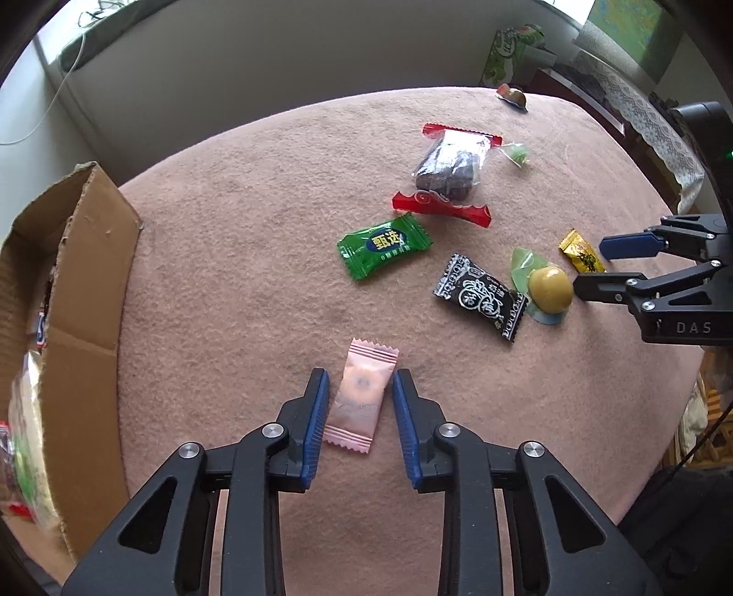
in camera coordinates (x right, y down, z forward), what is the position of the pink candy packet? use inches.

(0.0, 1.5, 4.5)

